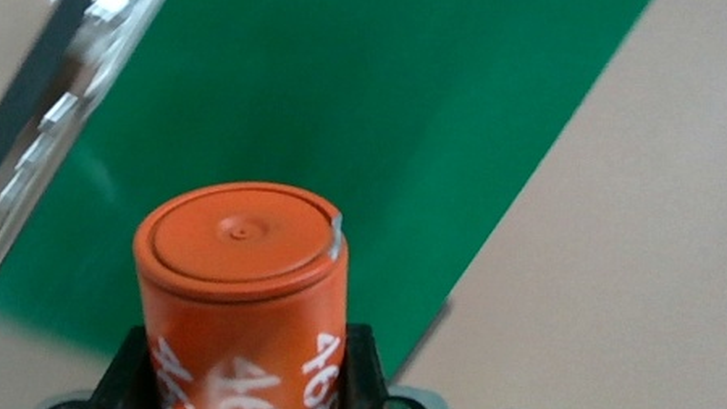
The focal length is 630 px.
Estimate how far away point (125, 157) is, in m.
0.195
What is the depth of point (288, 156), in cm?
20.8
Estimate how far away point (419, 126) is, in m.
0.215
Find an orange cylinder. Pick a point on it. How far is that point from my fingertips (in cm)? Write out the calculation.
Where the fingertips would meet: pixel (251, 358), depth ≈ 16.4 cm
Orange cylinder: pixel (241, 264), depth ≈ 12.5 cm
Forward = object depth − fingertip depth = 12.5 − 16.4 = -3.9 cm
Right of the fingertips ≈ 0.0 cm
Down from the fingertips ≈ -3.4 cm
Straight-line distance = √(forward² + right² + down²) = √((-3.9)² + 0.0² + (-3.4)²) = 5.2 cm
